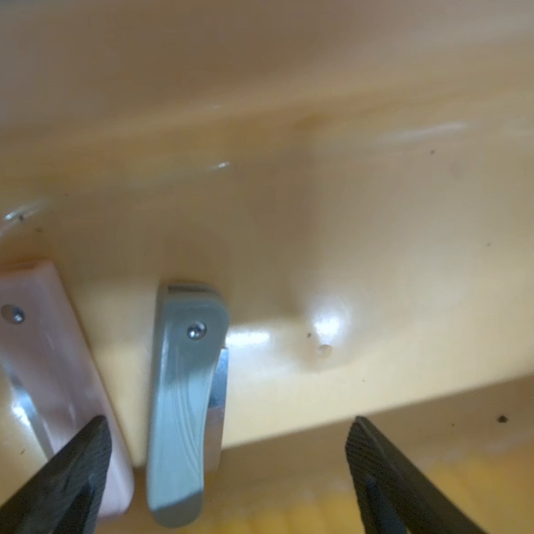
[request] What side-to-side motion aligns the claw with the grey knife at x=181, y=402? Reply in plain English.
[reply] Measured sideways from the fingers, the position of the grey knife at x=181, y=402 is 0.5 in to the left.
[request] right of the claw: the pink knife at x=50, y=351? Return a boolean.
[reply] false
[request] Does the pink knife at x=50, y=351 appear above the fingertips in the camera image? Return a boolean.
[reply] True.
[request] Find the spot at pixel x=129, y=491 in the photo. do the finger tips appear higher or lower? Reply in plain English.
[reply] The finger tips are higher in the photo.
